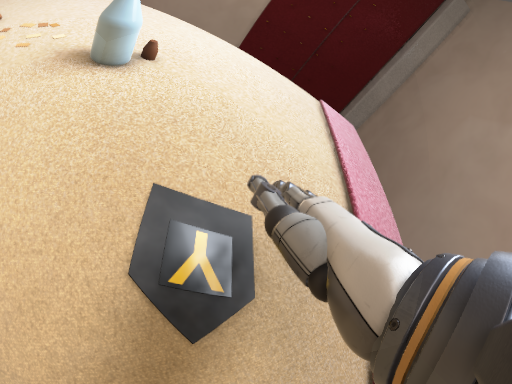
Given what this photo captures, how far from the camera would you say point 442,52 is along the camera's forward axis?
117.7 centimetres

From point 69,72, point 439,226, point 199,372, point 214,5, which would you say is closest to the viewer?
point 199,372

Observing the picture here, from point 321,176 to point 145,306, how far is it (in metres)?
0.42

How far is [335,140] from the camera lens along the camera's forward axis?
2.123ft

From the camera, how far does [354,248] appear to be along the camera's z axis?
0.08m

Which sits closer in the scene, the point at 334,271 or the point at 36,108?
the point at 334,271

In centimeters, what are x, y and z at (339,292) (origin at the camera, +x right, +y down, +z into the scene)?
(3.1, 3.7, 7.3)

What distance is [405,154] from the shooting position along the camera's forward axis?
132.9 centimetres

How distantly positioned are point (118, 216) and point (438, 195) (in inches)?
55.74

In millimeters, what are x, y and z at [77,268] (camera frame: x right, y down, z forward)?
(-152, 65, 138)

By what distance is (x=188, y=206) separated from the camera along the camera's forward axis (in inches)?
9.46

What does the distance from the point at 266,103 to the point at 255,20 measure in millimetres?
1678

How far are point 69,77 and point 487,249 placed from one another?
1.47m

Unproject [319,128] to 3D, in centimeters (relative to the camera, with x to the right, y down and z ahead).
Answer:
(20.6, -20.6, 67.9)

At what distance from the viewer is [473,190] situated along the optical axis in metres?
0.76

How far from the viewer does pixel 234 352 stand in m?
0.17

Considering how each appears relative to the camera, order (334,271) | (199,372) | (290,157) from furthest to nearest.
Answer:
(290,157), (199,372), (334,271)

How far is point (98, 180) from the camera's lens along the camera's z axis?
0.19m

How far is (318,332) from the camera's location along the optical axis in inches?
9.07

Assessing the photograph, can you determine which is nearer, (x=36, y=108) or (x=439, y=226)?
(x=36, y=108)

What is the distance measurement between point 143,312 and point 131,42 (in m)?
0.43

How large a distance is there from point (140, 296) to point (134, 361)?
58 mm

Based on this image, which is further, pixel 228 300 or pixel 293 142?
pixel 293 142
